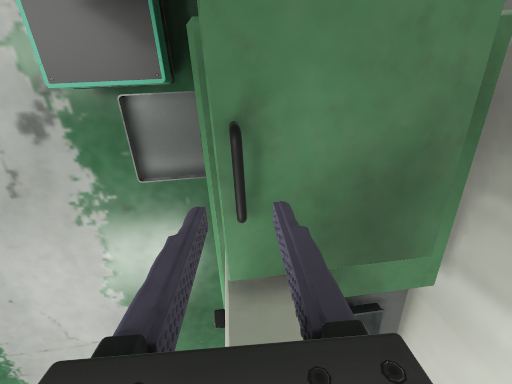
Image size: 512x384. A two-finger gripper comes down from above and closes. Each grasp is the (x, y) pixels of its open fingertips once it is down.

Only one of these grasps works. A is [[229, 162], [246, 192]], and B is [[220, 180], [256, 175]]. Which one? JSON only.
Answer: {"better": "B", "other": "too_narrow"}

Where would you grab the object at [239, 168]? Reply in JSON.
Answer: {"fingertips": [[222, 172], [252, 170]]}

